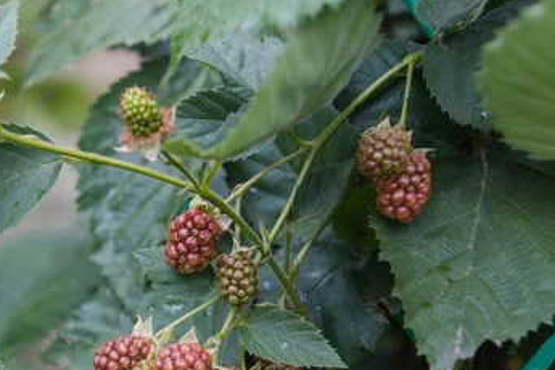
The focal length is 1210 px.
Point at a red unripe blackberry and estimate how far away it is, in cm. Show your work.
Position in the image: (406, 190)
Edge pixels: (388, 216), (427, 160)
Size in the image = √((427 - 388)² + (216 - 160)²) = 68 px
Real size ≈ 2.0 cm
Distance = focal length · real size / size in the image = 1210 · 2.0 / 68 = 35.6 cm
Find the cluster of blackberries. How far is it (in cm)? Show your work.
Position in the image: (394, 171)
Edge pixels: (377, 126), (414, 217)
Size in the image = √((414 - 377)² + (217 - 126)²) = 98 px
Real size ≈ 2.9 cm
Distance = focal length · real size / size in the image = 1210 · 2.9 / 98 = 35.8 cm
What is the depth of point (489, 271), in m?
0.347
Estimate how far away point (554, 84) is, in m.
0.302
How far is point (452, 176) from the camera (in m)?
0.372
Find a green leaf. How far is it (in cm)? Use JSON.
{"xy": [507, 5], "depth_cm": 36.6}
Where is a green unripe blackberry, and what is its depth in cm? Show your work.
Position in the image: (383, 152)
Edge pixels: (364, 172), (402, 131)
Size in the image = √((402 - 364)² + (172 - 131)²) = 56 px
Real size ≈ 1.6 cm
Distance = focal length · real size / size in the image = 1210 · 1.6 / 56 = 34.6 cm
